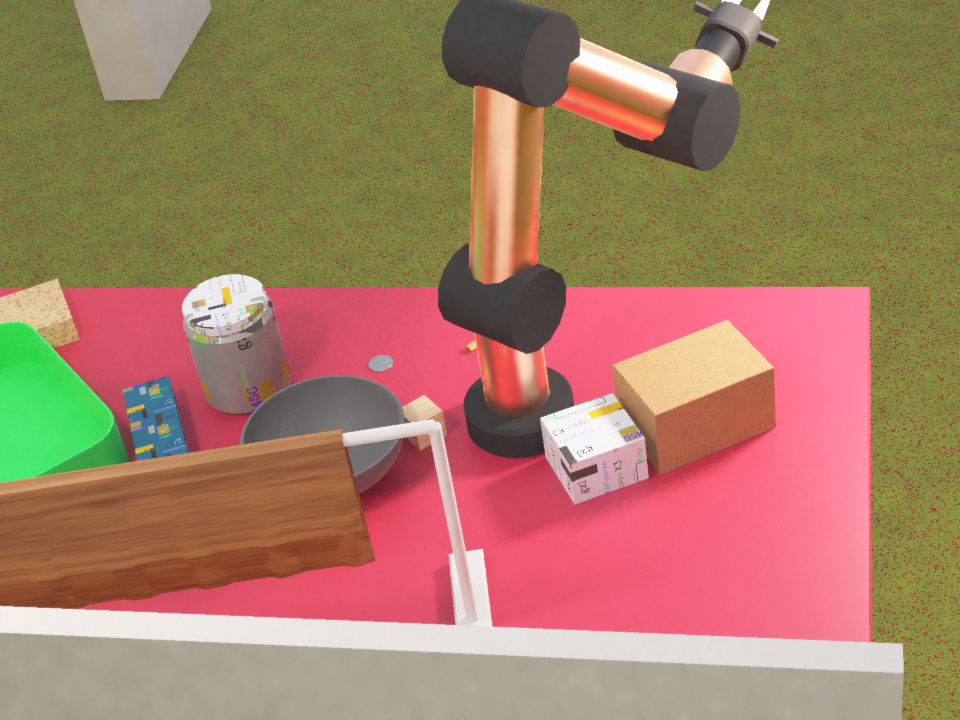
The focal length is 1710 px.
Between the box located at (697, 395) and the surface at (785, 690), which is further from where the shot was taken?
box located at (697, 395)

Going by depth from the camera, is the surface at (259, 457) the nearer one relative to the coin located at (380, 363)?
Yes

Between the box located at (697, 395) and the jar located at (235, 343), how far is it in metres? Number only.
0.44

Camera distance of the jar located at (235, 343) in metres? Number only.
1.63

Out of the surface at (63, 469) and the surface at (137, 78), which one is the farther away?
surface at (137, 78)

Work out how far the surface at (60, 389) is from the camera's viewpoint. [metres] Number only.
1.76

